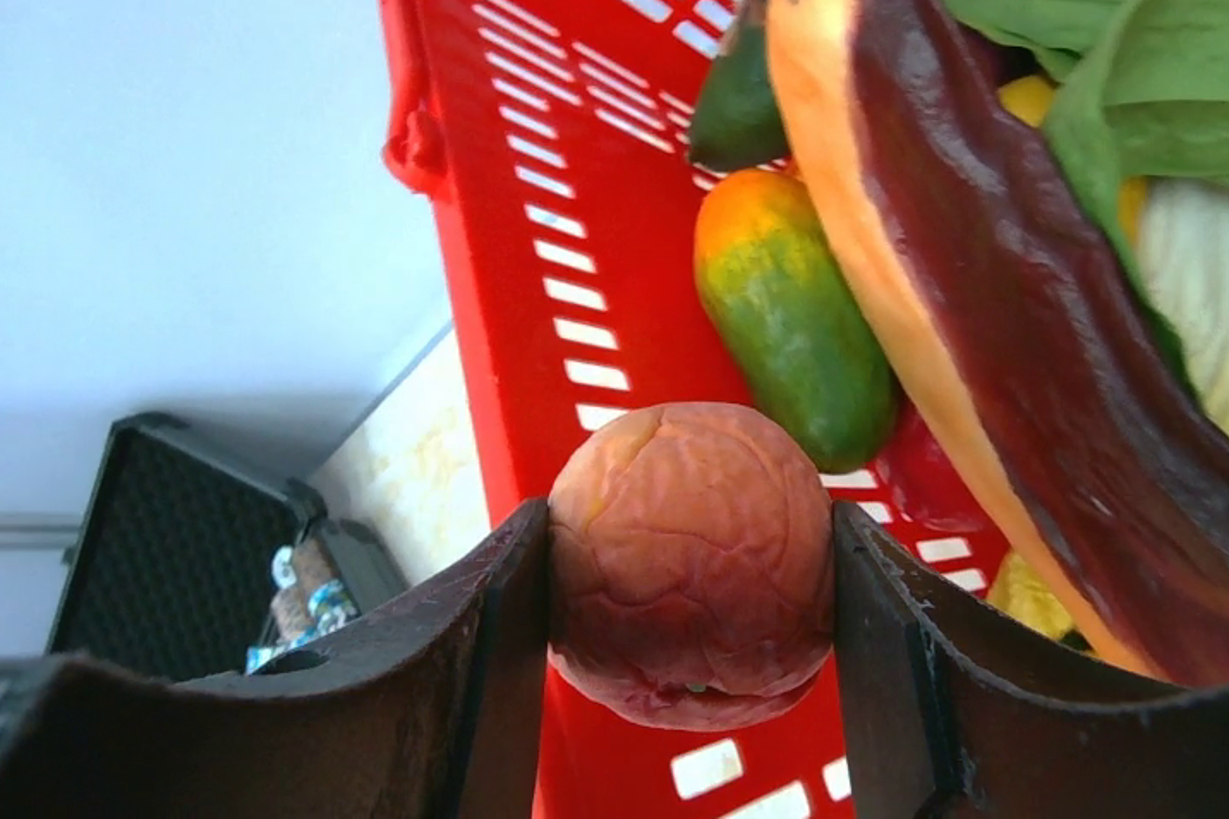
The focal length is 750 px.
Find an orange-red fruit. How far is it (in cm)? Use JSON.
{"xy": [690, 502], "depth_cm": 12.4}
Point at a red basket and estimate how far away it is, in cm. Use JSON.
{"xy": [544, 81], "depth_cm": 29.5}
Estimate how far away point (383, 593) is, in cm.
63.5
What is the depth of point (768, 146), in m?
0.311
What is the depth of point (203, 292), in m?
0.610
